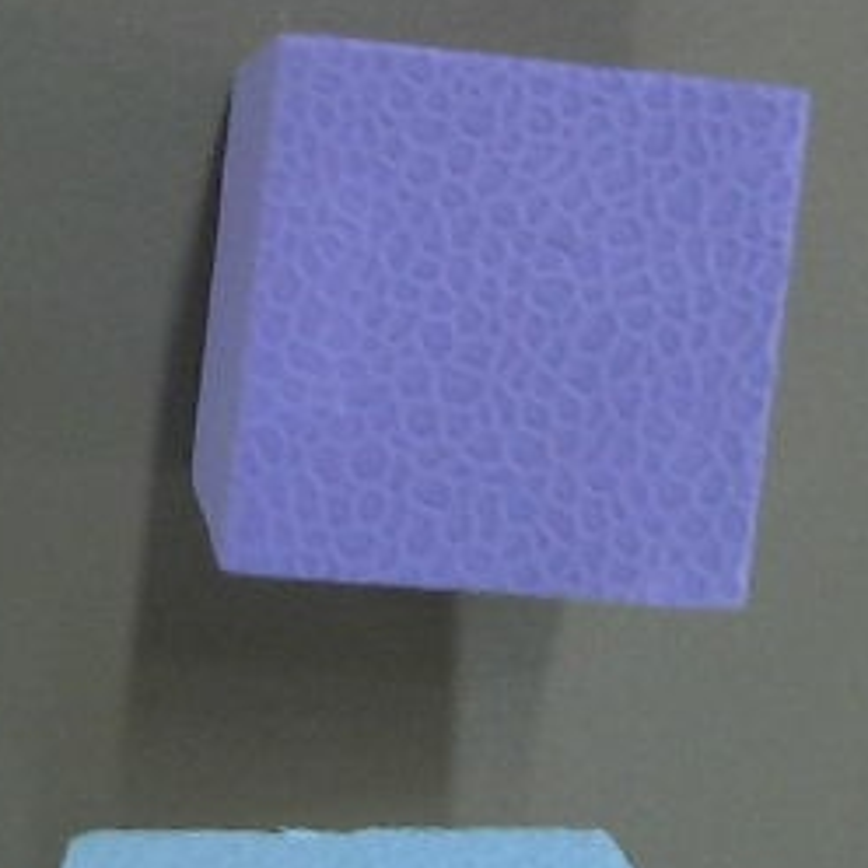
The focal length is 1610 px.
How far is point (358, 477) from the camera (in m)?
0.18
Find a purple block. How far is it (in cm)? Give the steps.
Pixel: (502, 271)
Edge pixels: (466, 590), (524, 61)
Size in pixels = √((524 - 466)² + (590 - 61)²) = 532 px
True size ≈ 5.9 cm
Depth = focal length · true size / size in pixels = 1610 · 5.9 / 532 = 17.9 cm
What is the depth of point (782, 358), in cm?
24.7
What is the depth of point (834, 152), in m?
0.24
